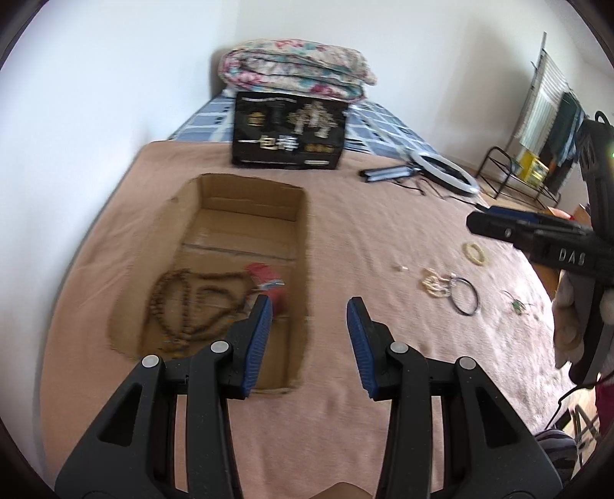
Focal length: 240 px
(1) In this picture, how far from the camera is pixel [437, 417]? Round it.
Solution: ~18 cm
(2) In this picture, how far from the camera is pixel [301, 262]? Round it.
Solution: ~26 cm
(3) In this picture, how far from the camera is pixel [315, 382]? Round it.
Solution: ~21 cm
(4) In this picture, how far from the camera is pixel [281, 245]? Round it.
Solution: ~32 cm
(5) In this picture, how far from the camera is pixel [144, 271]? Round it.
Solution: ~21 cm
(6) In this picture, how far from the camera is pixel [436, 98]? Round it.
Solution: ~140 cm
